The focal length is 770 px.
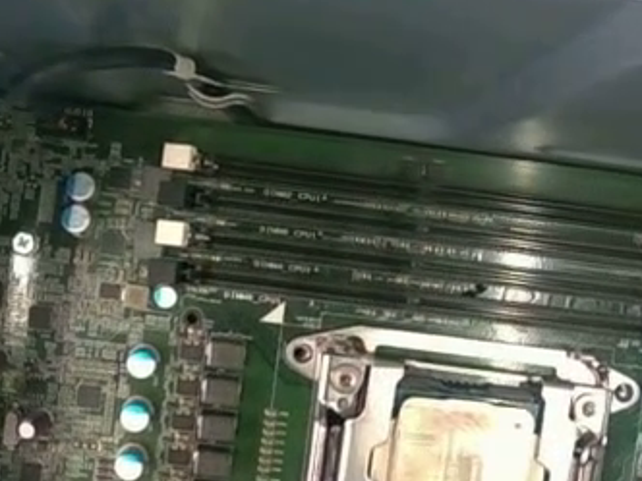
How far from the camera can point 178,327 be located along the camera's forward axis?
0.215 metres

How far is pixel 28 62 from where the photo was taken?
16.8 centimetres

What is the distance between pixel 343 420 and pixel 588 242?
0.284 ft

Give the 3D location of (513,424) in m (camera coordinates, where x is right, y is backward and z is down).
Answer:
(0.053, -0.221, 0.051)

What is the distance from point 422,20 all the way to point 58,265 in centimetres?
13.0

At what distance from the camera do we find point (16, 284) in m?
0.208

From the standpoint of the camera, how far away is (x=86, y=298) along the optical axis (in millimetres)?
211

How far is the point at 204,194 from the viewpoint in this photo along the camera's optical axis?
0.673ft

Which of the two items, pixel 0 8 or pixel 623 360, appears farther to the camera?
pixel 623 360

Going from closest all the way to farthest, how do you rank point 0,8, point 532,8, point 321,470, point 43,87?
1. point 532,8
2. point 0,8
3. point 43,87
4. point 321,470

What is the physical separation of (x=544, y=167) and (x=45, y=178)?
0.465 feet

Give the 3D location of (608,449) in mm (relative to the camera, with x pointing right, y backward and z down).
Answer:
(83, -234, 61)

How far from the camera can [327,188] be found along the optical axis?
22.0 cm

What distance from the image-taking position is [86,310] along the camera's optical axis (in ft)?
0.693

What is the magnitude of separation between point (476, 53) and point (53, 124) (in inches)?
4.89

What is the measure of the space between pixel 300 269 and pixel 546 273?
0.070 metres

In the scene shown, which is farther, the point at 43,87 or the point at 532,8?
the point at 43,87

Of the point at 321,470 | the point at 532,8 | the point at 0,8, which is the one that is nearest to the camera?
the point at 532,8

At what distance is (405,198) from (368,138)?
0.065 feet

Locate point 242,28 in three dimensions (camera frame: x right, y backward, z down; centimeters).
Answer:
(-1.5, -14.3, -3.9)

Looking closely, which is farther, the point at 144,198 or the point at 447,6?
the point at 144,198

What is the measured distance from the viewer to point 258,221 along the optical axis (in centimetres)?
21.7

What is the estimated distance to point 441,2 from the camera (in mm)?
118
